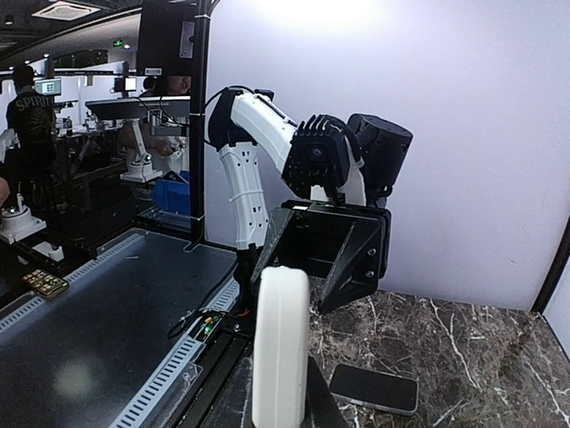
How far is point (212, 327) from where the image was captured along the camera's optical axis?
21.32 inches

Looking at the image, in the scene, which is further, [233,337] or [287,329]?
[233,337]

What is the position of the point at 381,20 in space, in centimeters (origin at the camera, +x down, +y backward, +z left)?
(-41.3, -53.5, -22.4)

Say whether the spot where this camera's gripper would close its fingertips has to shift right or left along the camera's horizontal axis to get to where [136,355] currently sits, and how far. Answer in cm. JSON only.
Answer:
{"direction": "left", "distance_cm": 24.2}

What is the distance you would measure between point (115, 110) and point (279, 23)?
0.585 metres

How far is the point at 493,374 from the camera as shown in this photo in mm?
425

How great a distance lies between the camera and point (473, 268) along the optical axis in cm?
65.9

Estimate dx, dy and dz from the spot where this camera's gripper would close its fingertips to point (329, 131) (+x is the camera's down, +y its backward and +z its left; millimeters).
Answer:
(-111, -116, -37)

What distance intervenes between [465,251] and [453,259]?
0.037 meters

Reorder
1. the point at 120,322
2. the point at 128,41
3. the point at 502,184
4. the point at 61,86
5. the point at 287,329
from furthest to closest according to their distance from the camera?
the point at 128,41, the point at 61,86, the point at 502,184, the point at 120,322, the point at 287,329

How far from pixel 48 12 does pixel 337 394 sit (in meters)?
5.602

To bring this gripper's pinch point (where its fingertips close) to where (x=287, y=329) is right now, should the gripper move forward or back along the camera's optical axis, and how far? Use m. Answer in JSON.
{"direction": "back", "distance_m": 0.028}

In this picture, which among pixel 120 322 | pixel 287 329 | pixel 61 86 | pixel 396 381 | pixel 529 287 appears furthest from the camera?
pixel 61 86

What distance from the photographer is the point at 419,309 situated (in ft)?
2.050

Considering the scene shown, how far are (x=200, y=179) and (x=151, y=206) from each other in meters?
0.348

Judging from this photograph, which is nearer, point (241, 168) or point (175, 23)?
point (241, 168)

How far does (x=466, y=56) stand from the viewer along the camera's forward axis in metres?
0.507

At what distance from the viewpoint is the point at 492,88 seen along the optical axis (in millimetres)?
513

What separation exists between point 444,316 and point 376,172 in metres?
0.501

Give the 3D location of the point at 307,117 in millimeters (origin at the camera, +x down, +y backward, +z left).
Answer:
(-218, -659, -69)

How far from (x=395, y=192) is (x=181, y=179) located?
746 mm

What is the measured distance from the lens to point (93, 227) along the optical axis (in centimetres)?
249.4

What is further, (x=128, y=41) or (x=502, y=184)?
(x=128, y=41)

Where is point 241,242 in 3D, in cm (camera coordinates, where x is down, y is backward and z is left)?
(4.8, -54.2, 6.2)

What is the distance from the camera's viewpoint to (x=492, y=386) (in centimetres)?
39.8

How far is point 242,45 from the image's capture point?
64.1 cm

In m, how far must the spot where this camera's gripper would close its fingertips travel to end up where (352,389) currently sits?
0.412
